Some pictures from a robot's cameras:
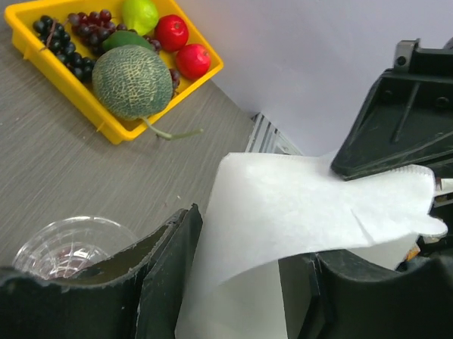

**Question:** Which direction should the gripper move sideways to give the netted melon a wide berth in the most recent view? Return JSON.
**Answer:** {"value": "right"}

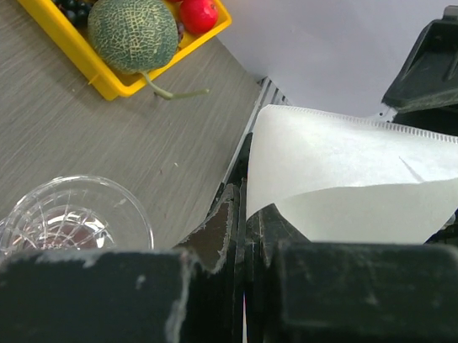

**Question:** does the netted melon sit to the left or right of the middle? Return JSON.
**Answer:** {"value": "left"}

